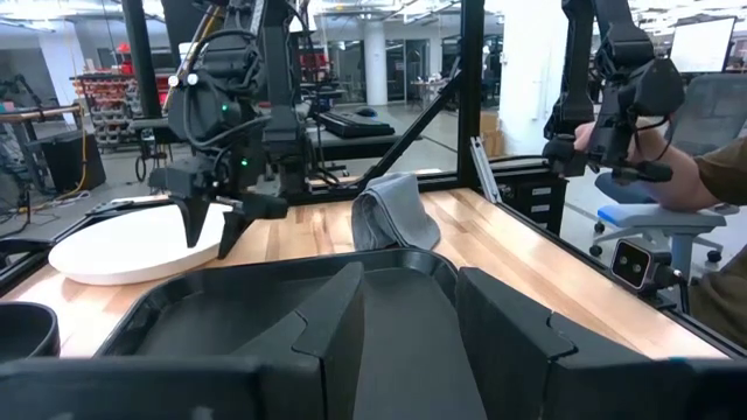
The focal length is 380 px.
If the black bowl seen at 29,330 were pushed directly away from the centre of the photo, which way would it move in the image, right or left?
left
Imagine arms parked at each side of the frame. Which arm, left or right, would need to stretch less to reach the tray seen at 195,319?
left
